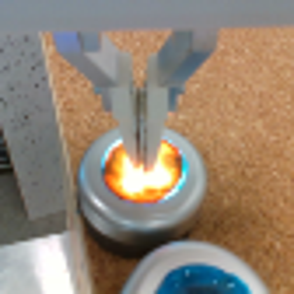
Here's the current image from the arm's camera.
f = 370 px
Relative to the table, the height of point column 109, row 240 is 1.6cm.
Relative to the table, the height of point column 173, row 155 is 4.3cm.
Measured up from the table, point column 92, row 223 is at 1.9cm.
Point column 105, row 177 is 4.0cm above the table.
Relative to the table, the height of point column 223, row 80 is 0.0cm.
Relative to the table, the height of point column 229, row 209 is 0.0cm.
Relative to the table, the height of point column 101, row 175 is 4.0cm.
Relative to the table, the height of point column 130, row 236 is 2.7cm.
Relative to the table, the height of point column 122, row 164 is 4.2cm.
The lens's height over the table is 19.3cm.
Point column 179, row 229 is 2.7cm above the table.
